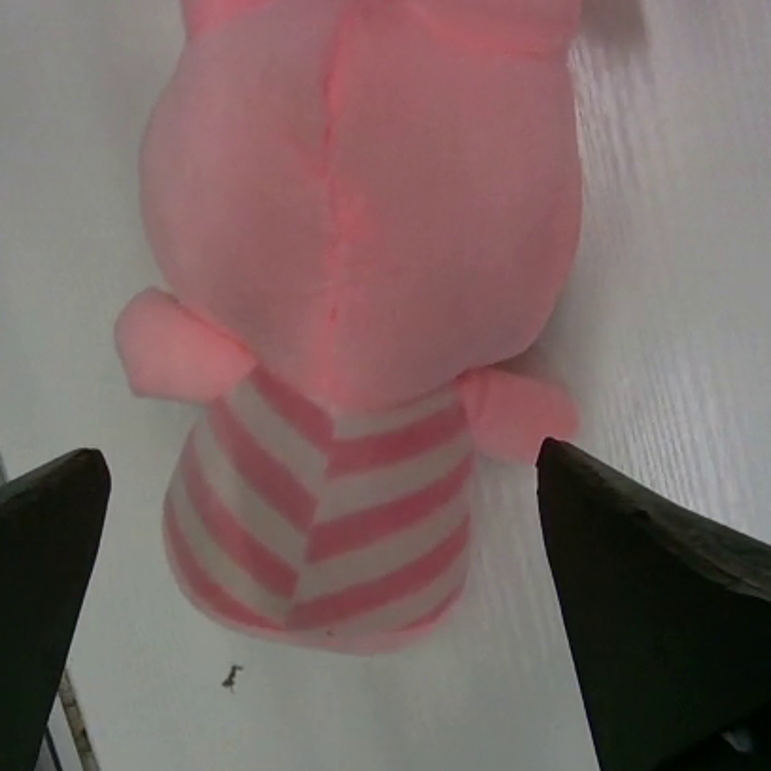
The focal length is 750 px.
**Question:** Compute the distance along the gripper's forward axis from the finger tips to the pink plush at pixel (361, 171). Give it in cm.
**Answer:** 5 centimeters

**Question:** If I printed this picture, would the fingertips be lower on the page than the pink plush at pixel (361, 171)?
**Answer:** yes

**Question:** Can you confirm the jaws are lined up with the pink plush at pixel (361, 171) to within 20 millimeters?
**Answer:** no

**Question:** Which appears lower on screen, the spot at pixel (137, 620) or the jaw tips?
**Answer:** the spot at pixel (137, 620)

